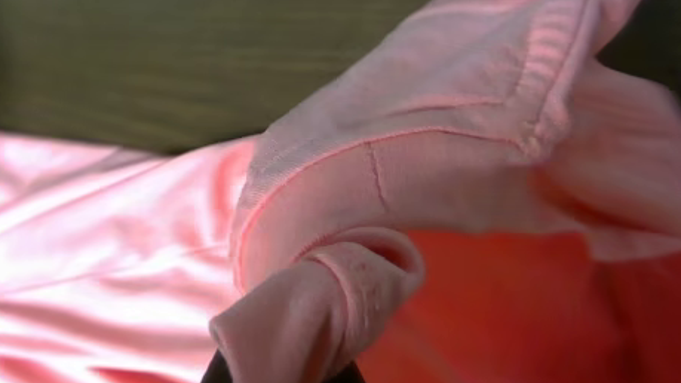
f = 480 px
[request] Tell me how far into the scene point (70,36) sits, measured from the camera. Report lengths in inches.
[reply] Roughly 12 in.
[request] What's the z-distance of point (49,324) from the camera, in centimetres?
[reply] I'd estimate 25 cm.
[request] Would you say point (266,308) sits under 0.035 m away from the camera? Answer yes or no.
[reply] No
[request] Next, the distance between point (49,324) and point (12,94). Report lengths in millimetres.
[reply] Close to 166 mm.
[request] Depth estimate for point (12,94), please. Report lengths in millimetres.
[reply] It's 308 mm away.
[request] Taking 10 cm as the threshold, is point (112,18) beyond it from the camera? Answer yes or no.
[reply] Yes
